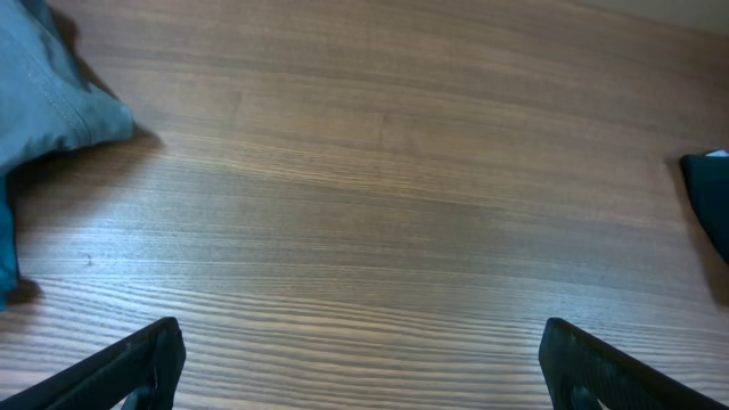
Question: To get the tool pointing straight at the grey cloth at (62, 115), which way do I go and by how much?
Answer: 9.8 inches left / 0.3 inches up.

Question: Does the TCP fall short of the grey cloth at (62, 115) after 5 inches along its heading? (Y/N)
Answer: Y.

